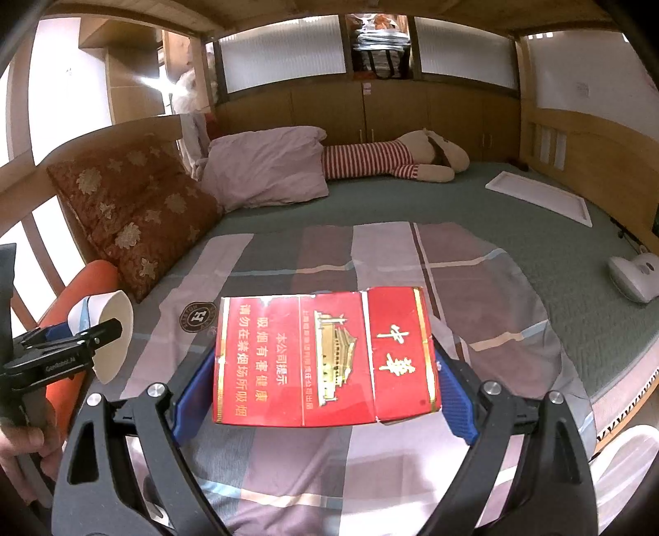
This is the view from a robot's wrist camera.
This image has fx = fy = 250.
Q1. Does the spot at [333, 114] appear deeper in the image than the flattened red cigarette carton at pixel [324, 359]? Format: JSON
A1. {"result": true}

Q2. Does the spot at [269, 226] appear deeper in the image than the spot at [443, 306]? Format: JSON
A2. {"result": true}

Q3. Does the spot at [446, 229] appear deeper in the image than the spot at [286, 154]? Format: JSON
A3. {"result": false}

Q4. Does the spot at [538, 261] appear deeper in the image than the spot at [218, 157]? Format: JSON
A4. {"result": false}

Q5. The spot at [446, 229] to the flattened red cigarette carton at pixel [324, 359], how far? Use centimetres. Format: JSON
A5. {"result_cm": 58.7}

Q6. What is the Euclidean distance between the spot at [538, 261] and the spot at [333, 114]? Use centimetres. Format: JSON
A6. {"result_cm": 119.9}

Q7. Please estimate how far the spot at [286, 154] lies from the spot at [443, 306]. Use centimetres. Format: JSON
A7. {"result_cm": 80.2}

